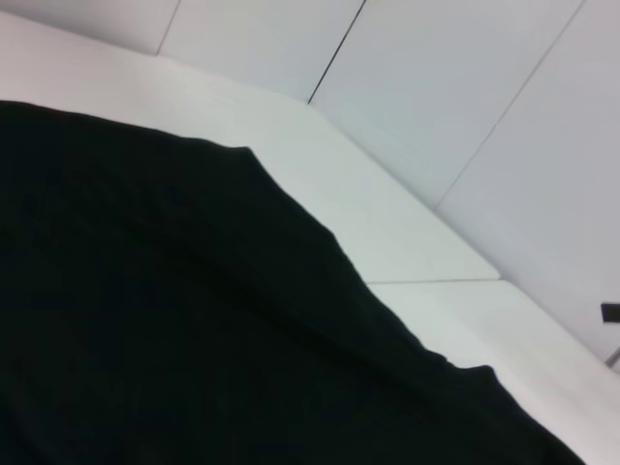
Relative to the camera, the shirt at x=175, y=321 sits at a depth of 45.8 cm.
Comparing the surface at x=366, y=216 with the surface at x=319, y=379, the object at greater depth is the surface at x=366, y=216.
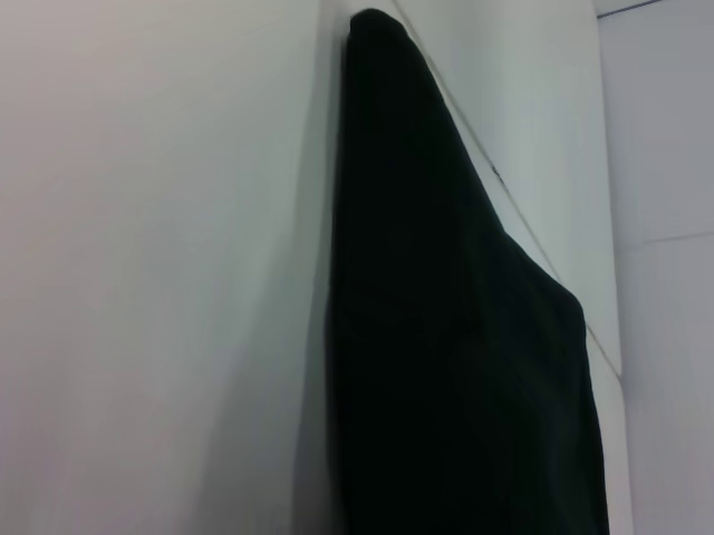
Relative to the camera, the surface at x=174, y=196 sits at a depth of 17.7 cm.
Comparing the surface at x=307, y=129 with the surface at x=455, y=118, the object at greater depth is the surface at x=455, y=118.
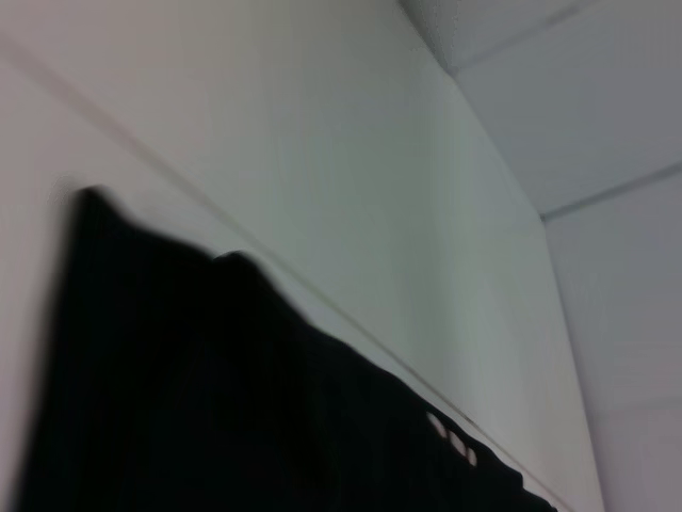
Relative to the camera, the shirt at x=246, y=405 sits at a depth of 33.8 cm.
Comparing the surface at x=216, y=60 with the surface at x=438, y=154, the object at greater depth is the surface at x=438, y=154.
